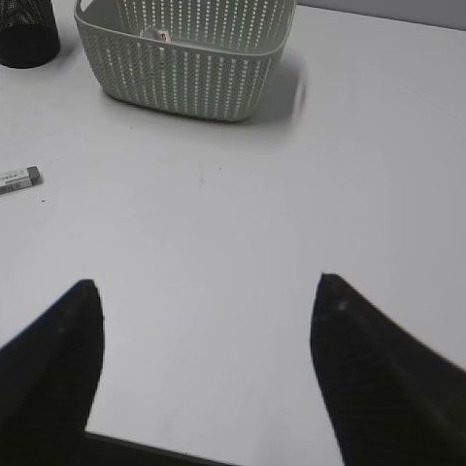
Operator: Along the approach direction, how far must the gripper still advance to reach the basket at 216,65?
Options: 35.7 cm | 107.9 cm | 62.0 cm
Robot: 35.7 cm
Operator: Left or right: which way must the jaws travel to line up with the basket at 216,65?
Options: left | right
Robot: right
